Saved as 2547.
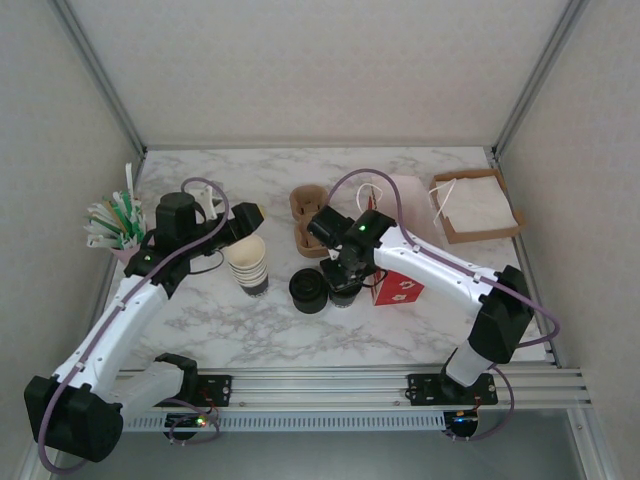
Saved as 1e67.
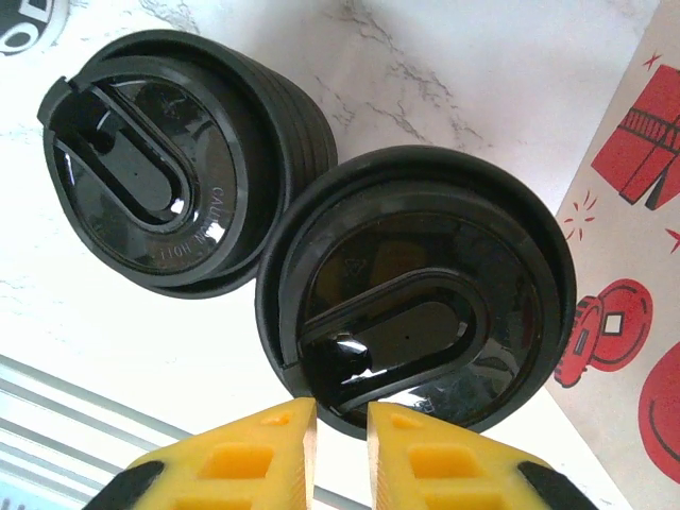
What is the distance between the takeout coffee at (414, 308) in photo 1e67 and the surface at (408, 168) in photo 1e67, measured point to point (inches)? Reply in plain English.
A string stretched from the takeout coffee at (414, 308) in photo 1e67 to the surface at (408, 168) in photo 1e67 would measure 1.4 in.
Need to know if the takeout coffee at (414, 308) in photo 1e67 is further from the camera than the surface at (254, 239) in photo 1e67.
no
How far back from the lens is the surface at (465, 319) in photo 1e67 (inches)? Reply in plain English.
Judging by eye, the surface at (465, 319) in photo 1e67 is 4.1 in from the camera.
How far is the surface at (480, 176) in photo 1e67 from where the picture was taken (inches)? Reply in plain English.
The camera's distance to the surface at (480, 176) in photo 1e67 comes out to 4.0 in.
